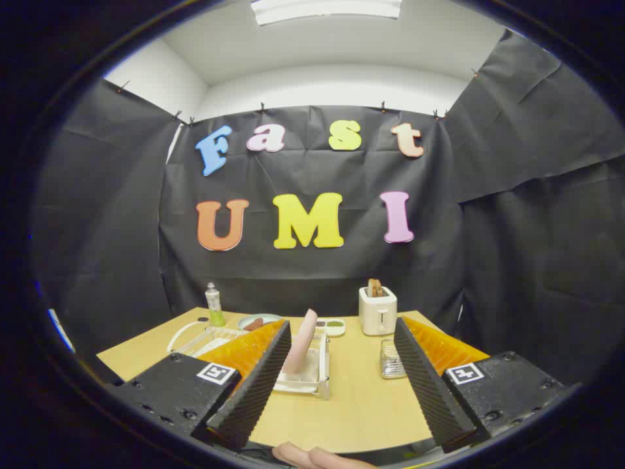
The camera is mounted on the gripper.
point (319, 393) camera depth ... 32.1 centimetres
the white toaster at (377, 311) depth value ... 64.7 centimetres
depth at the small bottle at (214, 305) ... 73.8 centimetres
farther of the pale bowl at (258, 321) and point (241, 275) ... point (241, 275)
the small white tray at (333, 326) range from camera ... 75.6 centimetres
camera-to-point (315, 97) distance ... 112.3 centimetres
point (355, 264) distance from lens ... 99.5 centimetres
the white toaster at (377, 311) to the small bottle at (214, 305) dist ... 63.2 centimetres
